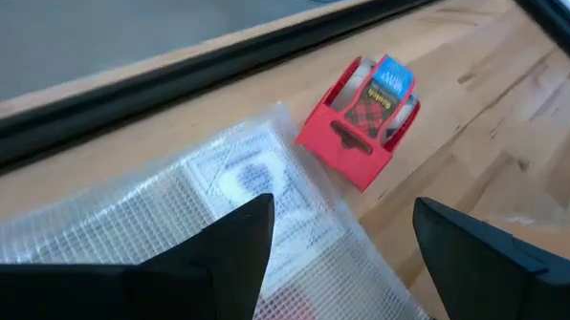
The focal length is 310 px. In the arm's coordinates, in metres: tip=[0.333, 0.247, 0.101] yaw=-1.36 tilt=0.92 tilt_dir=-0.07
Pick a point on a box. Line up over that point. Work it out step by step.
Box: pixel (347, 136)
Where the gripper would land: (276, 260)
Error right in the picture ≈ 0.035 m
Error up in the picture ≈ 0.072 m
Picture right, in the arm's axes = (cos(yaw), sin(yaw)) = (cos(-1.36), sin(-1.36)) = (0.209, -0.978)
Picture up, in the arm's axes = (-sin(yaw), cos(yaw)) = (0.978, 0.209)
Move = error right × picture right + error up × picture up = 0.035 × (0.209, -0.978) + 0.072 × (0.978, 0.209) = (0.078, -0.019) m
Target = tip + move = (0.333, 0.247) + (0.078, -0.019) = (0.411, 0.228) m
Distance to move = √(0.078² + (-0.019)²) = 0.080 m
Lined up to begin with (within 0.02 m)? 0.080 ≥ 0.02, so no
